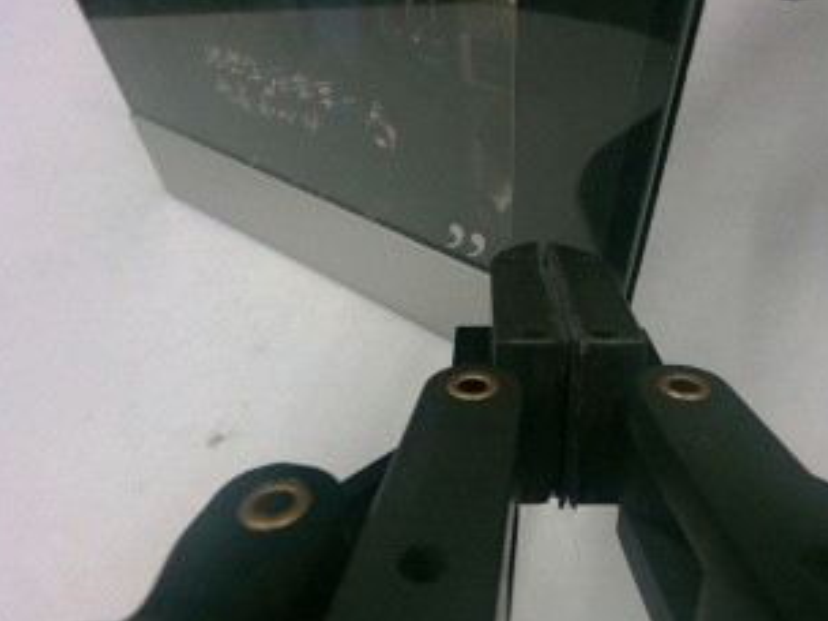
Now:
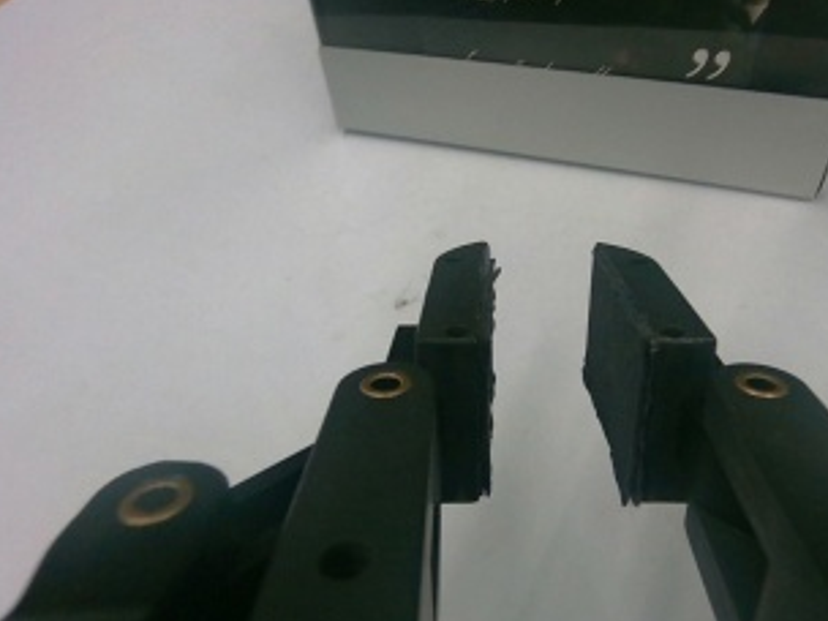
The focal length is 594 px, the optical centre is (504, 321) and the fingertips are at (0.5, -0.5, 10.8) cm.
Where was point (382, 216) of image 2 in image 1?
[199, 329]
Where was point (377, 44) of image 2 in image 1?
[172, 125]
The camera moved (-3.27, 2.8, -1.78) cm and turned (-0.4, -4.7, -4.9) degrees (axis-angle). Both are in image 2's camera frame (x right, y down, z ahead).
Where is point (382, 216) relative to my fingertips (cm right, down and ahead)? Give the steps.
Same point in image 1: (199, 329)
Lens distortion: small
With the camera's turn undone = (199, 329) rotated by (0.4, 4.7, 4.9) degrees = (259, 302)
Parallax in x = 259 − 382 = -123 px
Pixels from centre = 259 − 504 = -245 px
Depth = (focal length × move right − pixels from centre × move ahead) / parallax = (594 × (-3.27) − (-245) × (-1.78)) / (-123) = (-1942.38 − 436.1) / (-123) = -2378.48 / (-123) = 19.3 cm
Right of the camera = (x − centre x) × depth / focal length = (382 − 504) × 19.3 / 594 = -4.0 cm
Down from the camera = (y − centre y) × depth / focal length = (216 − 321) × 19.3 / 594 = -3.4 cm
Offset = (right, down, depth) − fingertips = (-4.0, -3.4, 19.3) − (0.5, -0.5, 10.8) = (-4.5, -2.9, 8.5) cm
Is that point where the fingertips would close? no
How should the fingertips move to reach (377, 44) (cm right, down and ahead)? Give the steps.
Same point in image 1: (172, 125)
Lens distortion: small
With the camera's turn undone = (172, 125) rotated by (0.4, 4.7, 4.9) degrees = (250, 104)
Parallax in x = 250 − 377 = -127 px
Pixels from centre = 250 − 504 = -254 px
Depth = (focal length × move right − pixels from centre × move ahead) / parallax = (594 × (-3.27) − (-254) × (-1.78)) / (-127) = (-1942.38 − 452.12) / (-127) = -2394.5 / (-127) = 18.9 cm
Right of the camera = (x − centre x) × depth / focal length = (377 − 504) × 18.9 / 594 = -4.0 cm
Down from the camera = (y − centre y) × depth / focal length = (44 − 321) × 18.9 / 594 = -8.8 cm
Offset = (right, down, depth) − fingertips = (-4.0, -8.8, 18.9) − (0.5, -0.5, 10.8) = (-4.5, -8.3, 8.1) cm
Is that point where the fingertips would close? no
